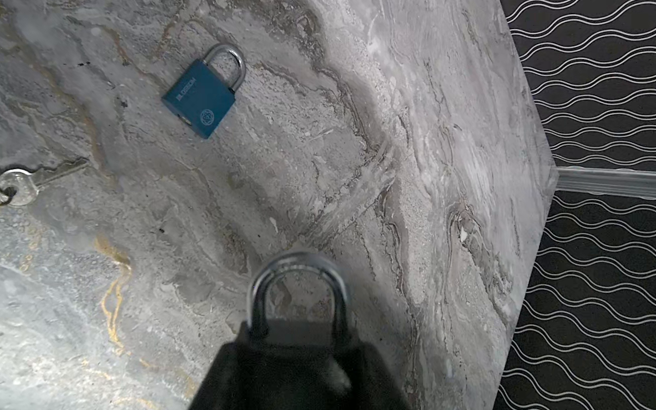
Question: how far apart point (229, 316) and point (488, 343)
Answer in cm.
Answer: Roughly 50.4cm in a straight line.

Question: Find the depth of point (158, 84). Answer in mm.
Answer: 202mm.

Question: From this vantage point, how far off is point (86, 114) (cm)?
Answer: Around 17.9cm.

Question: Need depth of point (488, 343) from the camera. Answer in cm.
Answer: Looks like 61.2cm.

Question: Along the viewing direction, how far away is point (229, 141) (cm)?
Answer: It's about 24.2cm away.

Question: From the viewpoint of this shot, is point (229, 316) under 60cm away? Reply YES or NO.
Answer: YES

